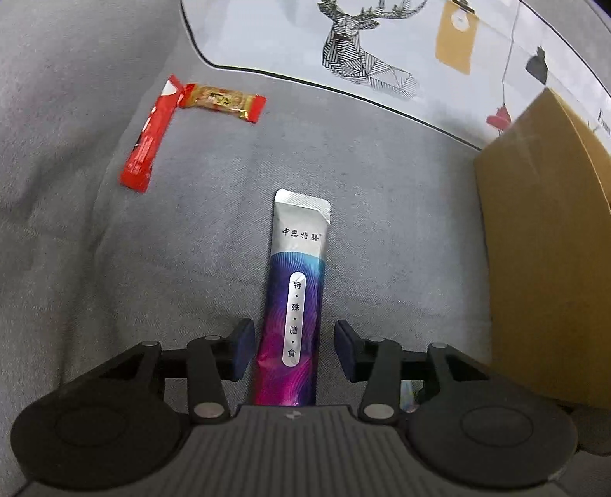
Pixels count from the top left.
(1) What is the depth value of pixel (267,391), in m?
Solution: Maybe 0.145 m.
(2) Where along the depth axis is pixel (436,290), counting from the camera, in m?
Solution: 0.208 m, roughly.
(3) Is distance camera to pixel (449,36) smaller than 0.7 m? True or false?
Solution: true
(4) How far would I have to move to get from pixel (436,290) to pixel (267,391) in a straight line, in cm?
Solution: Just about 14.6 cm.
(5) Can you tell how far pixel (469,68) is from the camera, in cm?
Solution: Maybe 30.2 cm.
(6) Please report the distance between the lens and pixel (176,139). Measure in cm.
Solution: About 20.2 cm from the camera.
